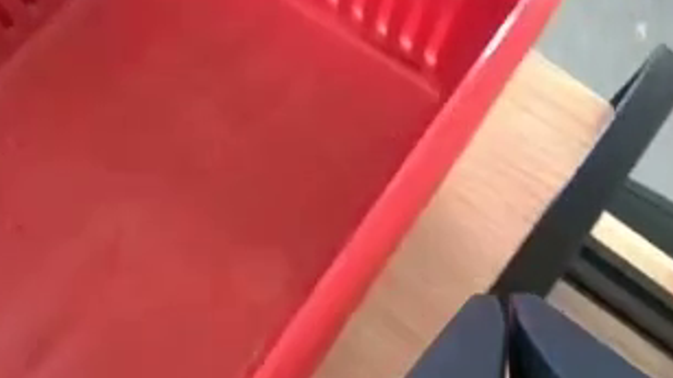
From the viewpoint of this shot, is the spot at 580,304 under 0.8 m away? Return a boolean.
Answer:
True
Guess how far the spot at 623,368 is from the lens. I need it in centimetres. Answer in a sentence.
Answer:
In this image, the depth of the spot at 623,368 is roughly 7.4 cm.
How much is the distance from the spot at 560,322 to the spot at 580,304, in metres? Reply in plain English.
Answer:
Straight-line distance, the spot at 560,322 to the spot at 580,304: 0.253 m.
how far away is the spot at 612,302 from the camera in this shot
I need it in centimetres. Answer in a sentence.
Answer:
From the lens, the spot at 612,302 is about 31.5 cm away.
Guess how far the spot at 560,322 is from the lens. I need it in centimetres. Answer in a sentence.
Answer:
The distance between the lens and the spot at 560,322 is 8.9 cm.
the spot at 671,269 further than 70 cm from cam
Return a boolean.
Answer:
False
